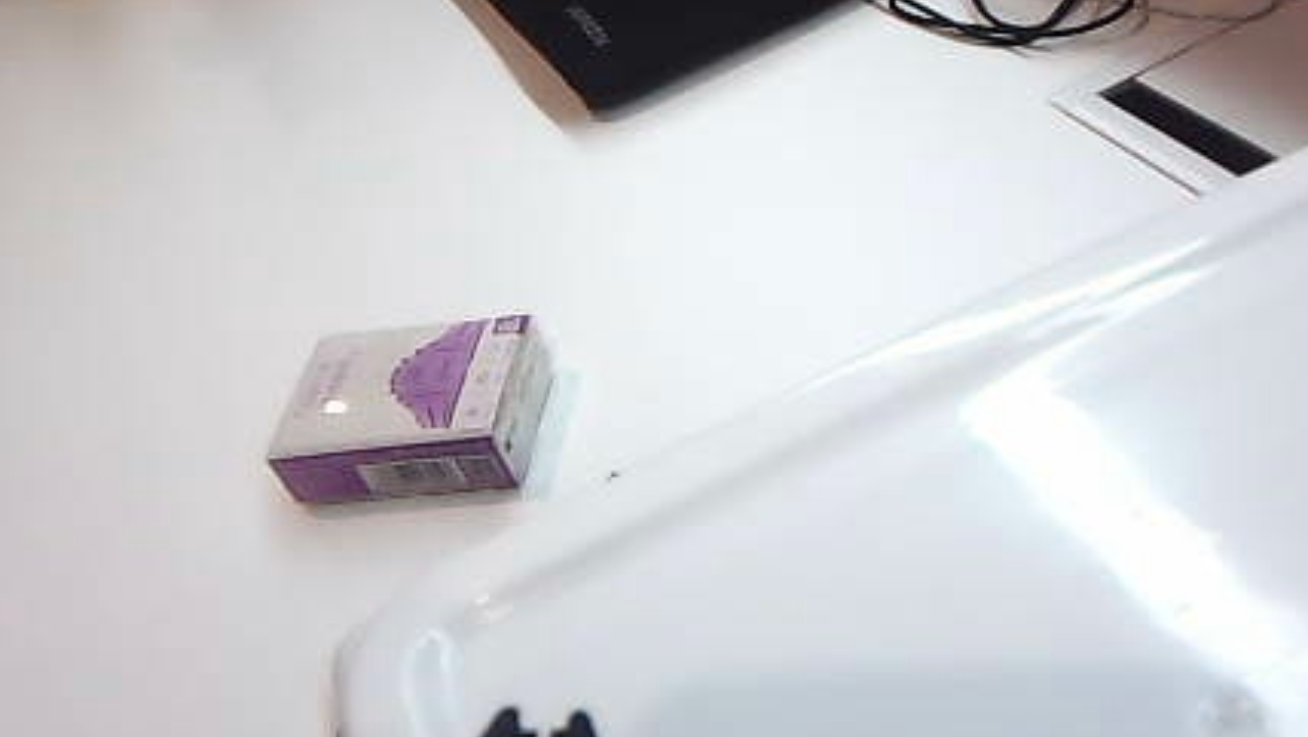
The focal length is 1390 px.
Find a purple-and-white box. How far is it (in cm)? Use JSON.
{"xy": [398, 414], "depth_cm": 41.7}
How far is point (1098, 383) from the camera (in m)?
0.178
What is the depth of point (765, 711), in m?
0.153
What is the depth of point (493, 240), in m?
0.535
